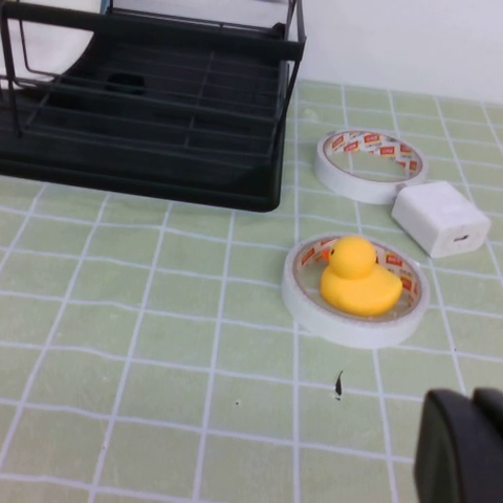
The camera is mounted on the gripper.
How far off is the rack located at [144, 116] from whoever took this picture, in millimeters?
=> 528 mm.
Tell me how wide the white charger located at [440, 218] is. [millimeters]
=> I'd estimate 68 mm.
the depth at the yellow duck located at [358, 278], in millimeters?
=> I'd estimate 406 mm.
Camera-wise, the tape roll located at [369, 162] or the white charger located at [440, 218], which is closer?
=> The white charger is closer to the camera.
